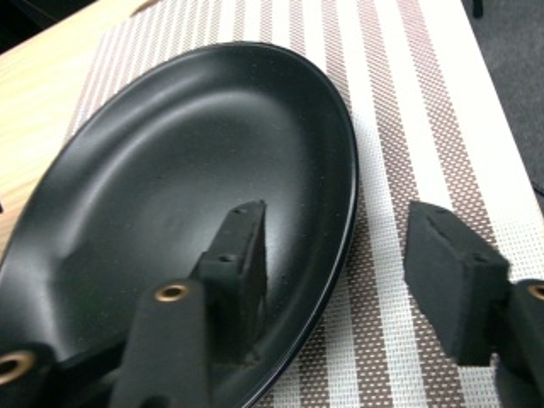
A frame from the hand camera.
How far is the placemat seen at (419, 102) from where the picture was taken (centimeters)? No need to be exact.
about 17 centimeters
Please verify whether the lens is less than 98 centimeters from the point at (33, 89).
yes
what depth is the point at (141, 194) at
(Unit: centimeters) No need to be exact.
about 23 centimeters
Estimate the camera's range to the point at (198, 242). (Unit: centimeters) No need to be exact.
about 19 centimeters
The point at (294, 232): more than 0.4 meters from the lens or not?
no
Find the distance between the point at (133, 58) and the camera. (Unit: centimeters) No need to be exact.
about 33 centimeters
